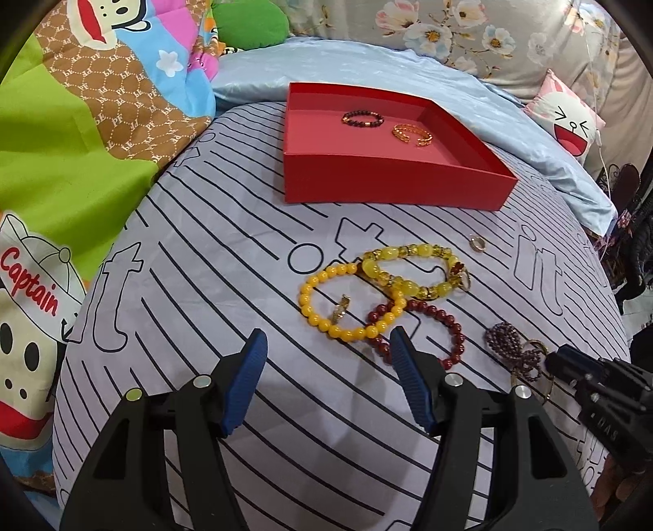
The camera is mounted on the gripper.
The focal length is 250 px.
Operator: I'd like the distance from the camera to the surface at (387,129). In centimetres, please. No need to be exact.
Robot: 32 cm
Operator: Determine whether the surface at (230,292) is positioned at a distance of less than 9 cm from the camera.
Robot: No
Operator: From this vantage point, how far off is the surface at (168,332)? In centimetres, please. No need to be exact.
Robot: 13 cm
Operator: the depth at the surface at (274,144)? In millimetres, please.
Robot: 266 mm
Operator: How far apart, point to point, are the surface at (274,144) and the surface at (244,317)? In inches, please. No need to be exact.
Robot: 8 in
